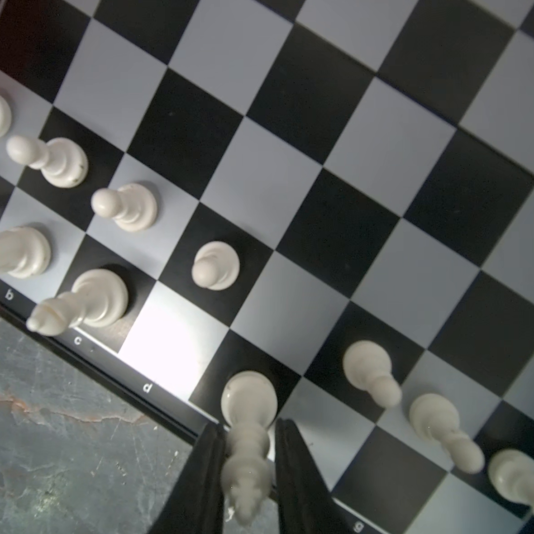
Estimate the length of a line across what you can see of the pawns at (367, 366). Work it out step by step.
True span ~ 2.3 cm
Edge pixels: (358, 340), (381, 407)
Span in the image = sqrt((381 - 358)**2 + (407 - 340)**2) = 71 px
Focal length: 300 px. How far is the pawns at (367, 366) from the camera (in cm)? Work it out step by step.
Depth = focal length * true span / span in the image = 300 * 2.3 / 71 = 9.7 cm
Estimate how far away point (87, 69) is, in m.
0.11
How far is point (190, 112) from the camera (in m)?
0.11
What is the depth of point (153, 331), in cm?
11.5
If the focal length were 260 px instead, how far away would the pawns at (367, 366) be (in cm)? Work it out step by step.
Depth = focal length * true span / span in the image = 260 * 2.3 / 71 = 8.4 cm
